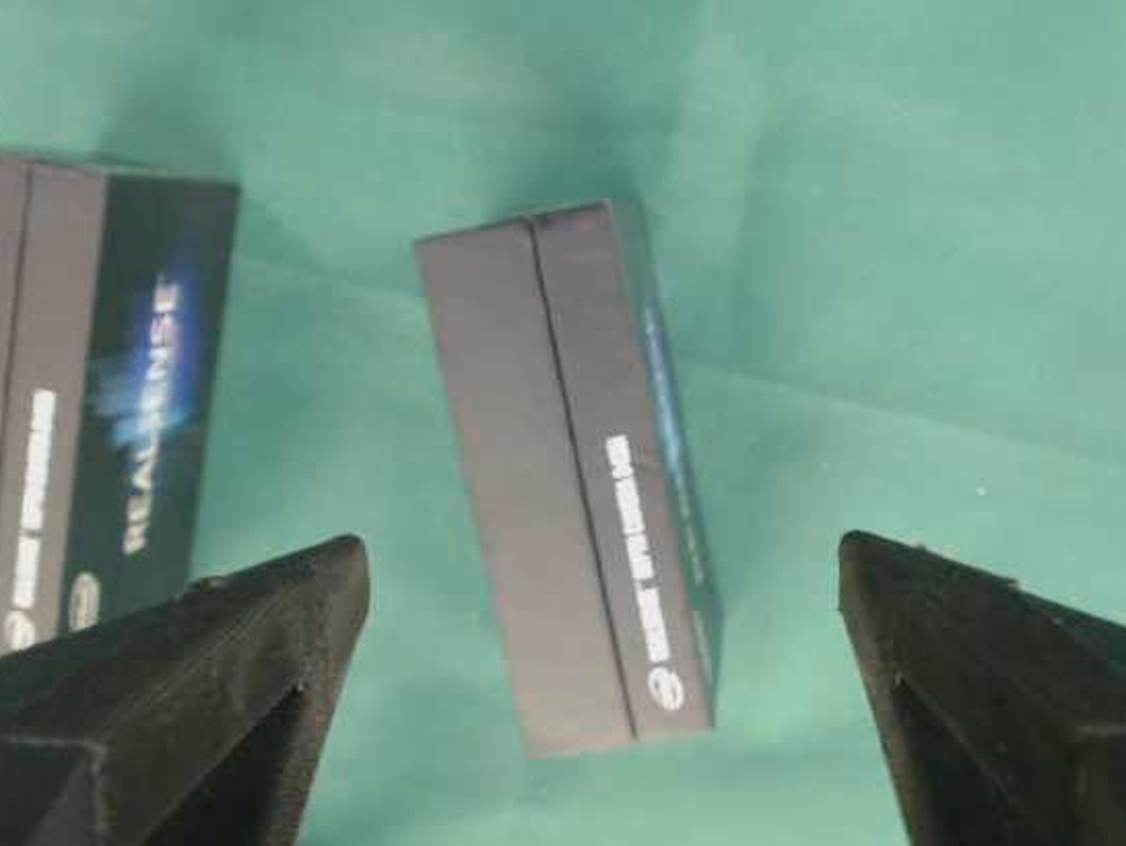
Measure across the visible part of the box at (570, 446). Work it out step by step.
True size ≈ 13.9 cm
Edges: (525, 216), (629, 740)
Size in pixels = sqrt((629 - 525)^2 + (740 - 216)^2) = 534 px
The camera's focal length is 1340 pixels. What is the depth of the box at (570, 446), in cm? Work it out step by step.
Distance from the camera = focal length * true size / size in pixels = 1340 * 13.9 / 534 = 34.9 cm
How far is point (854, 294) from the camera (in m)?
0.416
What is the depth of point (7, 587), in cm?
36.8
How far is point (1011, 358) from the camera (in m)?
0.415
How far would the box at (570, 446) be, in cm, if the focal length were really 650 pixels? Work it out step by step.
Distance from the camera = focal length * true size / size in pixels = 650 * 13.9 / 534 = 16.9 cm
